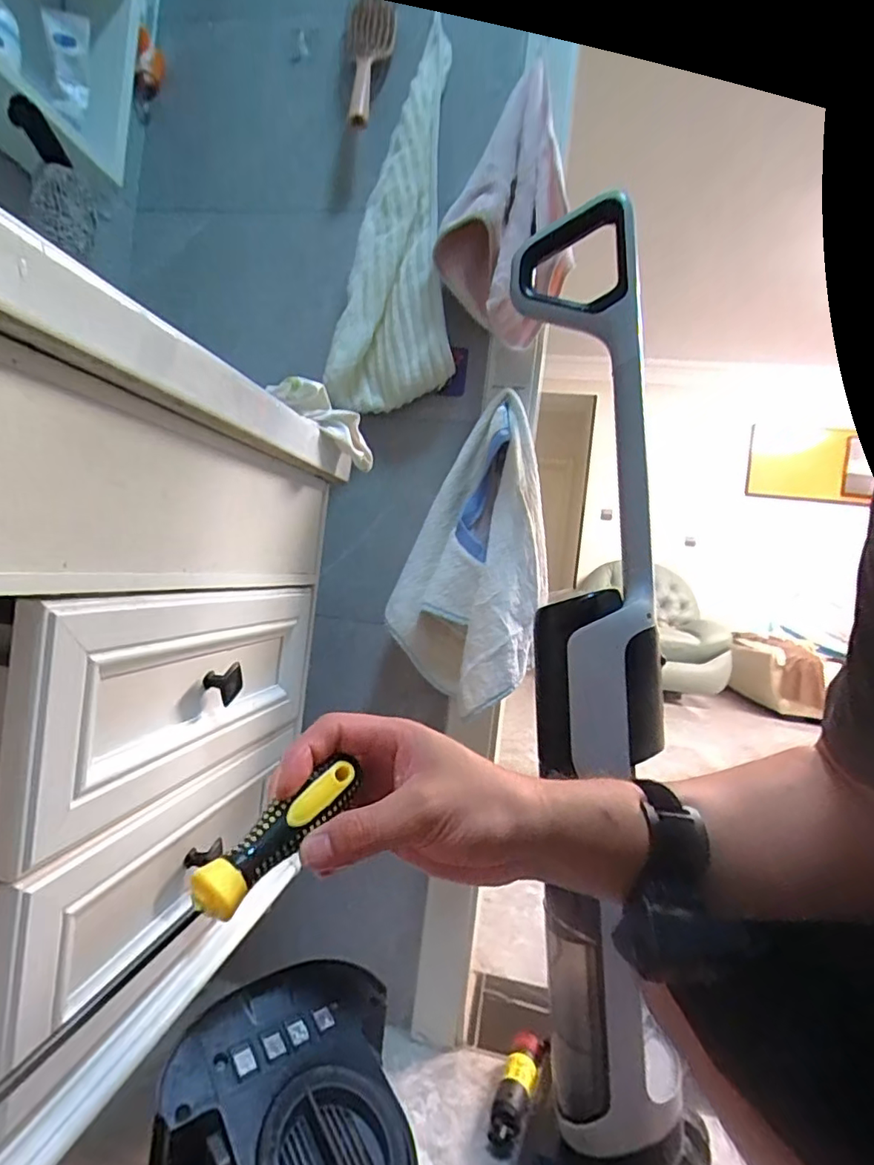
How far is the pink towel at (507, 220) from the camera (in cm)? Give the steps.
Edge pixels: (541, 61), (514, 349)
Real size ≈ 37.5 cm
Size in pixels = √((541 - 514)² + (349 - 61)²) = 289 px
Focal length ≈ 560 px
Distance = focal length × real size / size in pixels = 560 × 37.5 / 289 = 72.7 cm
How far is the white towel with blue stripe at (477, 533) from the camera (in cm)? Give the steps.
Edge pixels: (527, 418), (415, 669)
Real size ≈ 36.3 cm
Size in pixels = √((527 - 415)² + (669 - 418)²) = 275 px
Distance = focal length × real size / size in pixels = 560 × 36.3 / 275 = 73.9 cm
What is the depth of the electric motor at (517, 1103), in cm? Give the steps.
Edge pixels: (535, 1035), (494, 1155)
Real size ≈ 15.9 cm
Size in pixels = √((535 - 494)² + (1155 - 1035)²) = 127 px
Distance = focal length × real size / size in pixels = 560 × 15.9 / 127 = 70.1 cm
